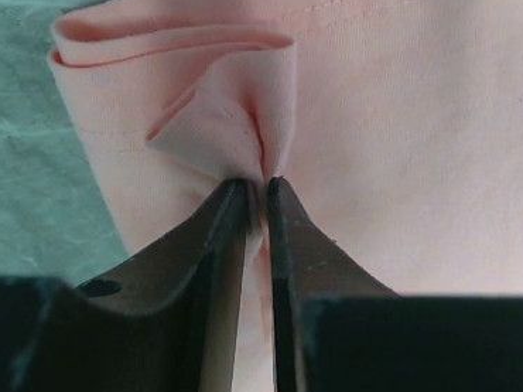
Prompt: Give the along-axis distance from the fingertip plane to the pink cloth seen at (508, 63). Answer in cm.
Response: 4.5

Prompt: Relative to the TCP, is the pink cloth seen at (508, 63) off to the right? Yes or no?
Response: yes

